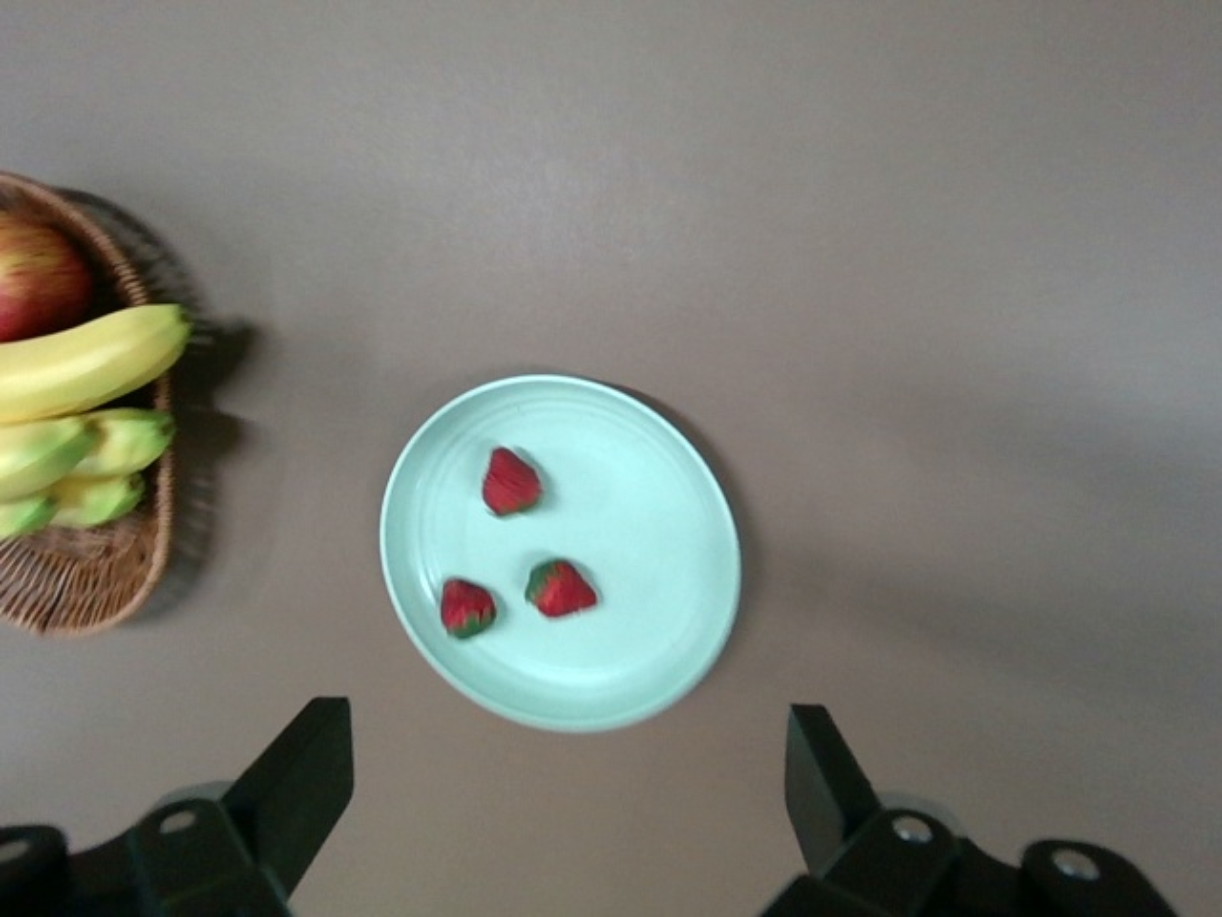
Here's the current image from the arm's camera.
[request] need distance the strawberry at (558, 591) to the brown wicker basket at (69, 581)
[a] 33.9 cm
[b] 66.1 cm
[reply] [a] 33.9 cm
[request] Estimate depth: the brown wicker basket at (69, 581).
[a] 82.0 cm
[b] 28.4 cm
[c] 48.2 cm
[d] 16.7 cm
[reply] [c] 48.2 cm
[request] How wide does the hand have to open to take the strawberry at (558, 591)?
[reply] 3.1 cm
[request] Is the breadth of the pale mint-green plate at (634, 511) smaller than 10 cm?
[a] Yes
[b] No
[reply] [b] No
